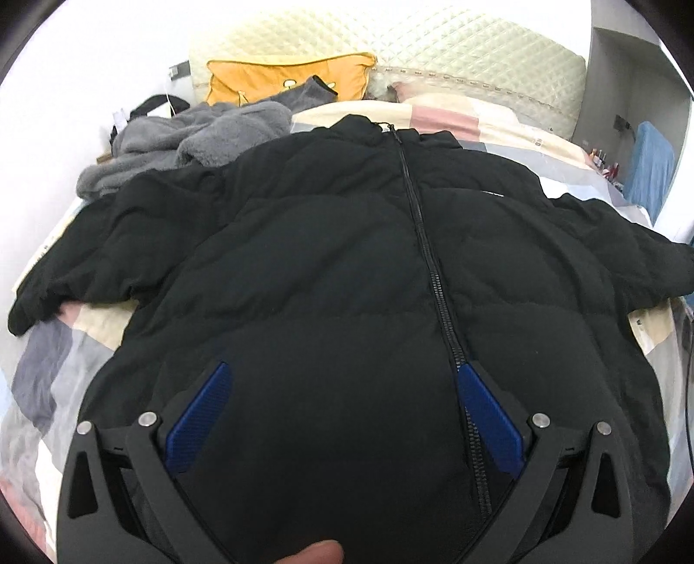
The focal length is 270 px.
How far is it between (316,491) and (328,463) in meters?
0.015

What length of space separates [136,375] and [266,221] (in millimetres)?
185

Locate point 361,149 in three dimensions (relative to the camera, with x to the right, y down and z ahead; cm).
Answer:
(2.1, -17.5, 31.0)

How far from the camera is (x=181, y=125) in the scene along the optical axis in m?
0.484

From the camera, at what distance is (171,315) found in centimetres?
18.4

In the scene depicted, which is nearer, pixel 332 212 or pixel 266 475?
pixel 266 475

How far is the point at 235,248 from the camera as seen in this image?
232 millimetres

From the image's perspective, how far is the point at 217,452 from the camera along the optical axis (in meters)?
0.103

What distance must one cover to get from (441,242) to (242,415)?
19.2 cm

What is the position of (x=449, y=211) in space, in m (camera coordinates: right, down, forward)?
(0.101, -0.072, 0.237)

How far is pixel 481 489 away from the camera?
79 mm

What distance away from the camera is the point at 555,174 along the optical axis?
0.421m

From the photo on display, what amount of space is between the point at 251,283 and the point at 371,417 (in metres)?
0.136

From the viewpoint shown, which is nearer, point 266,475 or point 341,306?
point 266,475

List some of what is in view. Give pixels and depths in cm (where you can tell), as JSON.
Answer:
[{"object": "large black puffer jacket", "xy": [338, 244], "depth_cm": 22.2}, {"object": "quilted headboard", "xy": [434, 51]}, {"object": "orange pillow", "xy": [282, 78], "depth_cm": 69.1}, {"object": "grey fleece garment", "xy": [191, 138], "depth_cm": 32.6}]

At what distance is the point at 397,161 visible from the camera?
312 mm

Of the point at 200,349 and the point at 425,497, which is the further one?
the point at 200,349

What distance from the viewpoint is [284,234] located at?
23.6 cm
